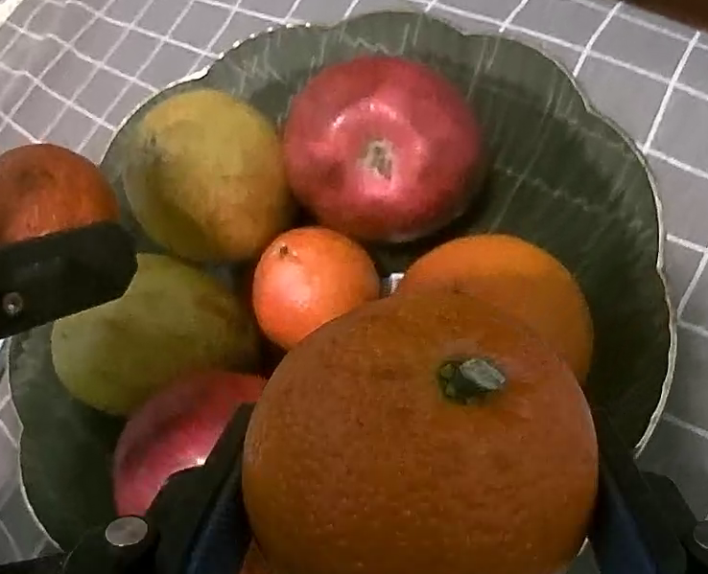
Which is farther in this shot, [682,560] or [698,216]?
[698,216]

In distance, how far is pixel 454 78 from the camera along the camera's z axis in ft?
0.711

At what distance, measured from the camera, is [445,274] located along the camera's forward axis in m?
0.168

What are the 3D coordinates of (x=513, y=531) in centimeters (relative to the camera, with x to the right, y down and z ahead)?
(2.1, 3.4, 7.5)

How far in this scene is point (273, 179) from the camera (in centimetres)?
21.1

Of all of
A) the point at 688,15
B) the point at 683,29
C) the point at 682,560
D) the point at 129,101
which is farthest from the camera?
the point at 688,15

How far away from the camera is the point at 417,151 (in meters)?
0.182

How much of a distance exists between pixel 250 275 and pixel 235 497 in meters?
0.138

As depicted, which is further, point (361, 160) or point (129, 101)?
point (129, 101)

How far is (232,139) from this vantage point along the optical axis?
7.91 inches

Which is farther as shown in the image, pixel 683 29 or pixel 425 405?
pixel 683 29

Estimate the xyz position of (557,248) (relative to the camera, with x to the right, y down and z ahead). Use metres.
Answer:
(0.069, -0.013, 0.193)

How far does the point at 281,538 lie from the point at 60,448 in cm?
16.0

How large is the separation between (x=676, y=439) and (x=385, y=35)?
0.184 m

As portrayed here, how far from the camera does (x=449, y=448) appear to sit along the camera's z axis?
0.253 feet

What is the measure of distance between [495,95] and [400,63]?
0.042 m

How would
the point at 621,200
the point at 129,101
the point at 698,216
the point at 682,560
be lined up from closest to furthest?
the point at 682,560, the point at 621,200, the point at 698,216, the point at 129,101

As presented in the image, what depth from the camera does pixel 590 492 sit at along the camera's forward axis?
3.32 inches

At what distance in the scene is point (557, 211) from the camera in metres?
0.198

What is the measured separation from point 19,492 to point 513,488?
244 mm

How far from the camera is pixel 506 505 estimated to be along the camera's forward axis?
0.076 meters

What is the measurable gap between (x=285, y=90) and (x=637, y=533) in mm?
211

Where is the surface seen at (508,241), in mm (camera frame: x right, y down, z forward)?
(46, -14, 171)
